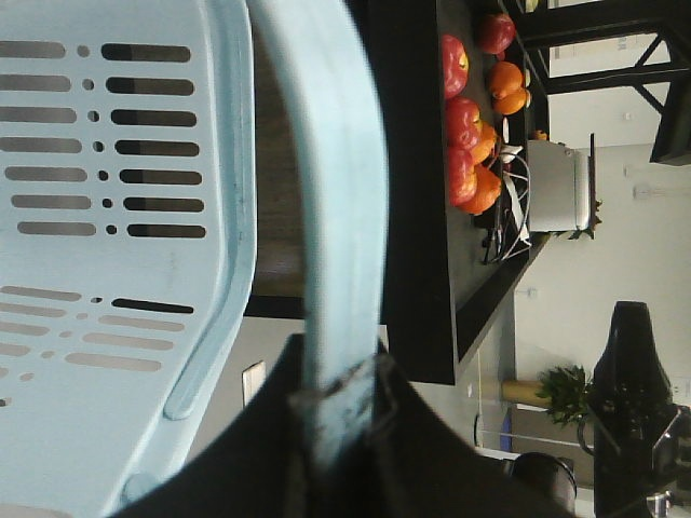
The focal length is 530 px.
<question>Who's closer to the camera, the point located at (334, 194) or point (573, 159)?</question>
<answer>The point located at (334, 194)</answer>
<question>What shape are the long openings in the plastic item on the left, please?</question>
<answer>Elongated slots with rounded ends</answer>
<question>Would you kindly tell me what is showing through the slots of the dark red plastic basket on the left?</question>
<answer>The basket is pale blue, not dark red.</answer>
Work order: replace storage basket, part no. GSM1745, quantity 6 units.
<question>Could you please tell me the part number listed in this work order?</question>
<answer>GSM1745</answer>
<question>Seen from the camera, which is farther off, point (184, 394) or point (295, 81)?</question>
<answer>Point (184, 394)</answer>
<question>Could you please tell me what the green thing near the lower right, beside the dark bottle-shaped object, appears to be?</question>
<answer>It appears to be a leafy green plant.</answer>
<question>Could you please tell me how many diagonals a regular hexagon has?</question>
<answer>A regular hexagon has nine diagonals.</answer>
